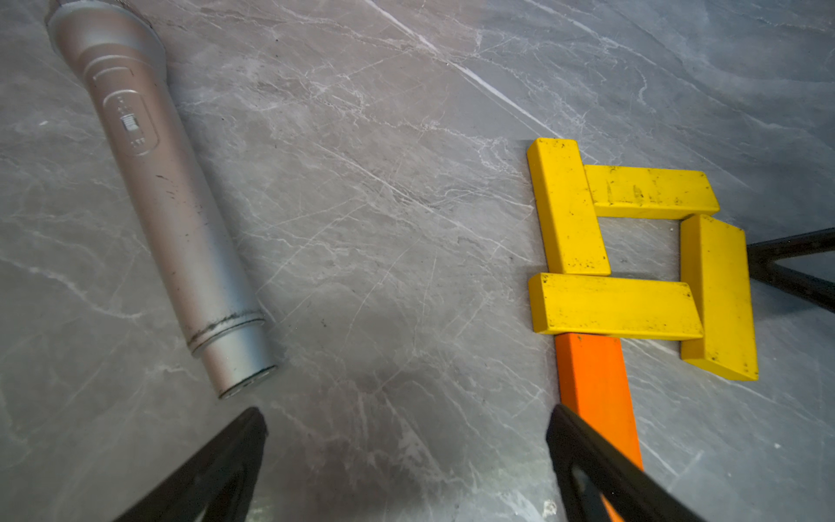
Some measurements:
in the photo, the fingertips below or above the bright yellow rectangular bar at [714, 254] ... below
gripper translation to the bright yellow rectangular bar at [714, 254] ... 18.8 cm to the right / 0.7 cm up / 9.8 cm forward
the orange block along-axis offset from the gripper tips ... 3.8 cm
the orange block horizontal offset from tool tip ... 9.2 cm to the right
